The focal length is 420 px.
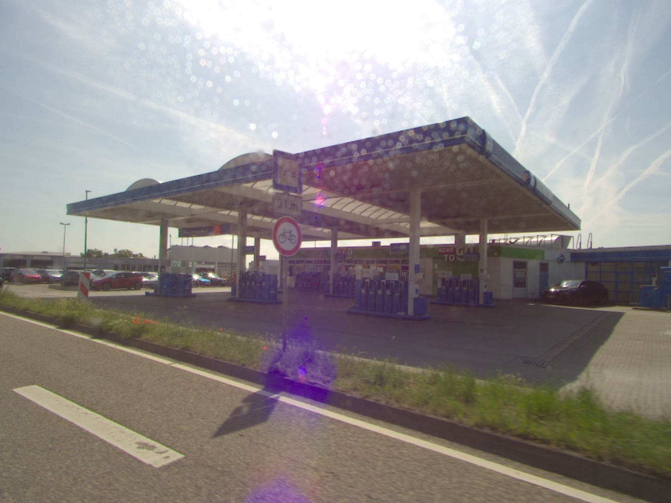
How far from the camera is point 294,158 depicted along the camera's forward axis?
6.74 metres

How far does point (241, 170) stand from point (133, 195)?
8.57 metres

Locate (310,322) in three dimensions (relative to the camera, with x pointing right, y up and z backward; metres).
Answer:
(-0.86, -2.34, -14.25)

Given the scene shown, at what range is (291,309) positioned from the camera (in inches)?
735

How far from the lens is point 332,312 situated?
723 inches

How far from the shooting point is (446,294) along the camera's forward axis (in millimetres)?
25075

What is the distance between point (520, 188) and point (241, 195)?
38.3 feet

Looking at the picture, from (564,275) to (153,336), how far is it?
109 ft

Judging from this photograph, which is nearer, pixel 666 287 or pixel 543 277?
pixel 666 287

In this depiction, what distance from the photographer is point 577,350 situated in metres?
10.8

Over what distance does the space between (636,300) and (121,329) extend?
3259 centimetres

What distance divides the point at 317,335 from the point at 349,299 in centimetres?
1583

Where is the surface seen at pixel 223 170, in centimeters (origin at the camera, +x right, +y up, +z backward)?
(-474, 330, -1743)

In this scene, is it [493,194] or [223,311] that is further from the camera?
[493,194]

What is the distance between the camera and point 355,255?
1468 inches

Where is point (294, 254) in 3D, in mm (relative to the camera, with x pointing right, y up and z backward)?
(-646, -51, -6491)

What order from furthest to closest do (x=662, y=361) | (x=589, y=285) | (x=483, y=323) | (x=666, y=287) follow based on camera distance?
(x=589, y=285), (x=666, y=287), (x=483, y=323), (x=662, y=361)

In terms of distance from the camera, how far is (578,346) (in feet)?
37.4

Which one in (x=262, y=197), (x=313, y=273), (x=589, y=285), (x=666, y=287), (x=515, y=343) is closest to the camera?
(x=515, y=343)

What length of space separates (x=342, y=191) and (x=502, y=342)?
912cm

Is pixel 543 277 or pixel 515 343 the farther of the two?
pixel 543 277

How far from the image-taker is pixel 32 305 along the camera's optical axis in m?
11.8

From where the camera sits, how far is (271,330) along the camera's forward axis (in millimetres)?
12077
